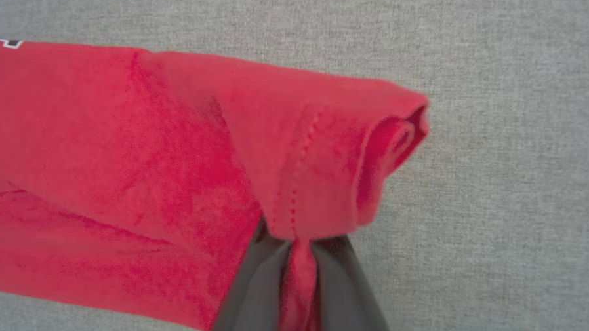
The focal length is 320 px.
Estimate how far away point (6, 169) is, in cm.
17.9
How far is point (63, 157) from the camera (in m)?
0.173
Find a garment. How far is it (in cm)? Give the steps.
Location: (82, 168)
Opposite edges: (80, 304), (159, 52)
Size in the image = √((159 − 80)² + (304 − 52)²) = 264 px
Physical size ≈ 14.6 cm
Distance from the camera = focal length × physical size ÷ size in the image = 320 × 14.6 ÷ 264 = 17.7 cm
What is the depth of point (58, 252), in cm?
17.8
